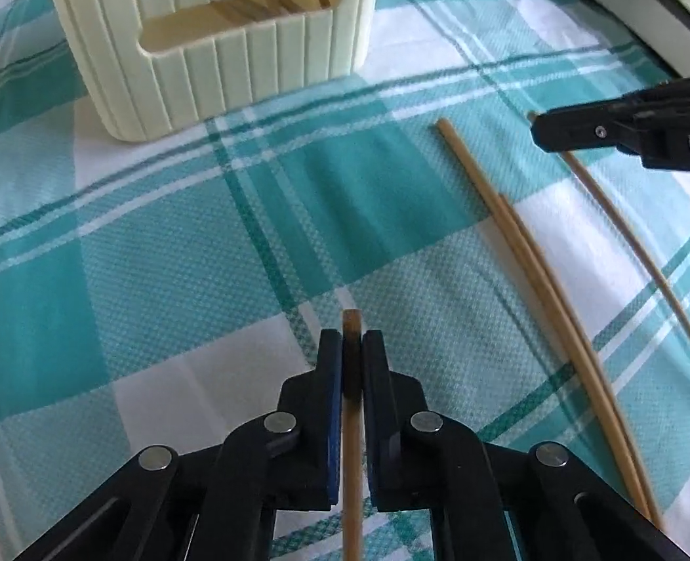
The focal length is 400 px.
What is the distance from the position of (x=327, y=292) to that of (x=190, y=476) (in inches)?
3.89

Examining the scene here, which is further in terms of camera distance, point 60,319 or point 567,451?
point 60,319

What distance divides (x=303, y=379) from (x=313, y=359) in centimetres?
4.9

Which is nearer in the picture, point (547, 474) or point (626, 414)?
point (547, 474)

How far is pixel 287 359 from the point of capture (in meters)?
0.147

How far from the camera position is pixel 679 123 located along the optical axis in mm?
85

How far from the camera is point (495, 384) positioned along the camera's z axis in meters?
0.150

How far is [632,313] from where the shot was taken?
16.7 cm

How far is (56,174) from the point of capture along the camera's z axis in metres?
0.170

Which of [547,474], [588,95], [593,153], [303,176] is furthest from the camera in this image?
[588,95]

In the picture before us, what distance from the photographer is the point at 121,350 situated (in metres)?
0.141

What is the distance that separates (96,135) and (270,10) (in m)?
0.117

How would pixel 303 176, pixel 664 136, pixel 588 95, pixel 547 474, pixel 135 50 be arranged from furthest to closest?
pixel 588 95 → pixel 303 176 → pixel 135 50 → pixel 664 136 → pixel 547 474

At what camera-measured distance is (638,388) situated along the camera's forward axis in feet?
0.496

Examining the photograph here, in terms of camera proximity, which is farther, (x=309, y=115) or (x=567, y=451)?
(x=309, y=115)

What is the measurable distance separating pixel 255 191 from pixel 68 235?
0.094m

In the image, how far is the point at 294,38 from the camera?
17.2cm

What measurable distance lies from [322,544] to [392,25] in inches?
11.72

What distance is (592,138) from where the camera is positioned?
141 mm

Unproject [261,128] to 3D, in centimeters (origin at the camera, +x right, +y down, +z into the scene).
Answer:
(-4.3, -7.6, 19.2)

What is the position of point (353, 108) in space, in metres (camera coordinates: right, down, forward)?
(0.005, -0.091, 0.202)

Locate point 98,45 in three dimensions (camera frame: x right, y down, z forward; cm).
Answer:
(-10.4, -9.4, 12.4)
